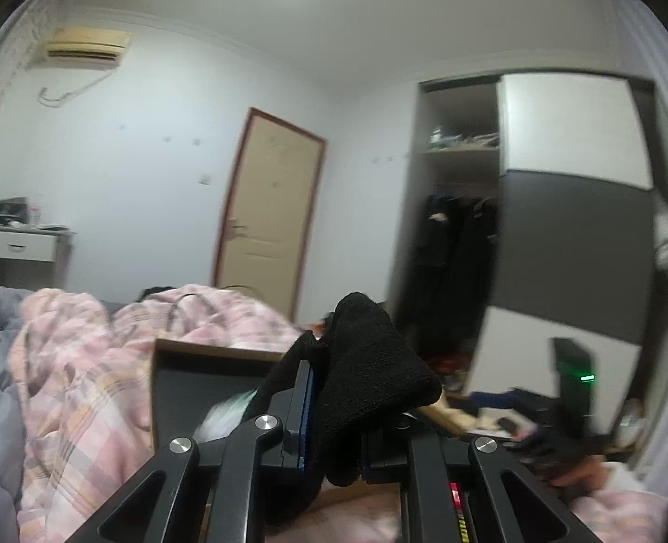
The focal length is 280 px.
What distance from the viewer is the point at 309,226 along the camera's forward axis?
2.83 meters

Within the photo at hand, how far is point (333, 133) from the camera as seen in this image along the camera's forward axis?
2803mm

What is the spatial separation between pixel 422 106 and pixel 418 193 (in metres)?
0.56

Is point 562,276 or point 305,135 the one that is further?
point 305,135

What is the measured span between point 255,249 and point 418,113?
1729 millimetres

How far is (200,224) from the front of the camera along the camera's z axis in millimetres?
2086

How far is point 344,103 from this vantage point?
2743 mm

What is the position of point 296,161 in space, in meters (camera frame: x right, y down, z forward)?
(-0.359, -1.076, 2.609)

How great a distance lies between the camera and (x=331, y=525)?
137mm

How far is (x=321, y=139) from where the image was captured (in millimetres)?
2765

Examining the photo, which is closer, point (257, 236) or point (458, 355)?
point (458, 355)

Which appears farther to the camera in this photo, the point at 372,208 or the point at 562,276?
the point at 372,208

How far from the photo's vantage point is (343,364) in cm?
10.2

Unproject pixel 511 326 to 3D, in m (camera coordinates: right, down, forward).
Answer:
(0.714, 0.209, 0.967)

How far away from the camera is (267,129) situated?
2.34 metres

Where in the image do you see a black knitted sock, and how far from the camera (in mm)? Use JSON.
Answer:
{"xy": [366, 367], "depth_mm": 95}

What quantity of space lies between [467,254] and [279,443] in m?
1.35

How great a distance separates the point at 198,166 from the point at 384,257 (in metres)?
1.66
